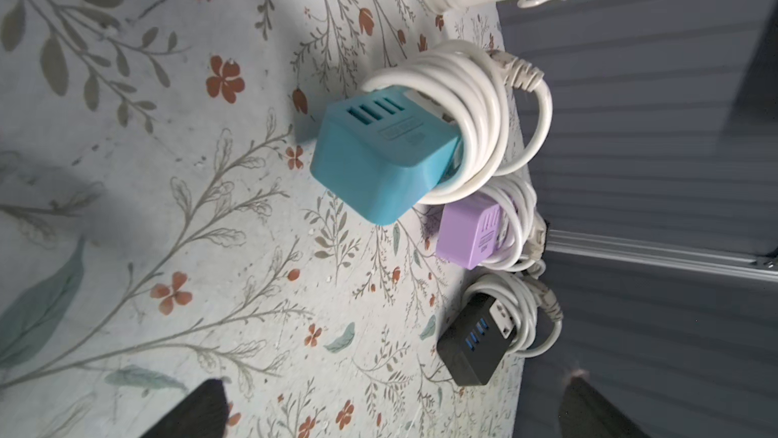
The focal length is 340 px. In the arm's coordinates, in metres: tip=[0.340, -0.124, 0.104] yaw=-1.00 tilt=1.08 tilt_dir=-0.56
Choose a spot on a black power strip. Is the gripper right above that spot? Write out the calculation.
Black power strip: at (478, 336)
Where the gripper would land: (215, 327)
Gap right in the picture ≈ 0.235 m
Gap up in the picture ≈ -0.089 m
Picture right, in the arm's axes = (cos(yaw), sin(yaw)) = (cos(-1.00), sin(-1.00)) = (0.540, -0.841)
Picture up, in the arm's axes = (-sin(yaw), cos(yaw)) = (0.841, 0.540)
Move = gap right × picture right + gap up × picture up = 0.235 × (0.540, -0.841) + (-0.089) × (0.841, 0.540) = (0.052, -0.246) m
Target = tip + move = (0.340, -0.124) + (0.052, -0.246) = (0.392, -0.370) m
Distance to move = √(0.052² + (-0.246)²) = 0.251 m
Lined up (within 0.02 m)? 0.251 ≥ 0.02, so no
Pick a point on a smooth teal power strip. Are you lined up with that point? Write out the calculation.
Smooth teal power strip: at (387, 145)
Where the gripper would land: (215, 327)
Gap right in the picture ≈ 0.047 m
Gap up in the picture ≈ 0.069 m
Picture right, in the arm's axes = (cos(yaw), sin(yaw)) = (cos(-1.00), sin(-1.00)) = (0.540, -0.841)
Picture up, in the arm's axes = (-sin(yaw), cos(yaw)) = (0.841, 0.540)
Move = gap right × picture right + gap up × picture up = 0.047 × (0.540, -0.841) + 0.069 × (0.841, 0.540) = (0.083, -0.002) m
Target = tip + move = (0.340, -0.124) + (0.083, -0.002) = (0.423, -0.126) m
Distance to move = √(0.083² + (-0.002)²) = 0.083 m
Lined up (within 0.02 m)? 0.083 ≥ 0.02, so no
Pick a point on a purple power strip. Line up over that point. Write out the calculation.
Purple power strip: at (474, 214)
Where the gripper would land: (215, 327)
Gap right in the picture ≈ 0.172 m
Gap up in the picture ≈ 0.029 m
Picture right, in the arm's axes = (cos(yaw), sin(yaw)) = (cos(-1.00), sin(-1.00)) = (0.540, -0.841)
Picture up, in the arm's axes = (-sin(yaw), cos(yaw)) = (0.841, 0.540)
Move = gap right × picture right + gap up × picture up = 0.172 × (0.540, -0.841) + 0.029 × (0.841, 0.540) = (0.117, -0.129) m
Target = tip + move = (0.340, -0.124) + (0.117, -0.129) = (0.457, -0.253) m
Distance to move = √(0.117² + (-0.129)²) = 0.174 m
Lined up already (within 0.02 m)? 0.174 ≥ 0.02, so no
